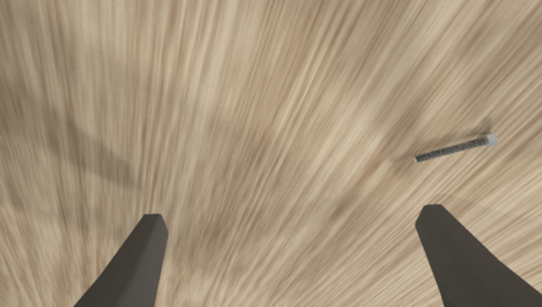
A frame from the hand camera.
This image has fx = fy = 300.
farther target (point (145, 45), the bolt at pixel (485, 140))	the bolt at pixel (485, 140)
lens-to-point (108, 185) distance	11.9 cm
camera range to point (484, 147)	11.3 cm
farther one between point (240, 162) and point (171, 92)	point (240, 162)
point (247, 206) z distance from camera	13.1 cm
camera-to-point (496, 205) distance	13.7 cm
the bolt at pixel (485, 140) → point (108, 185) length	14.1 cm
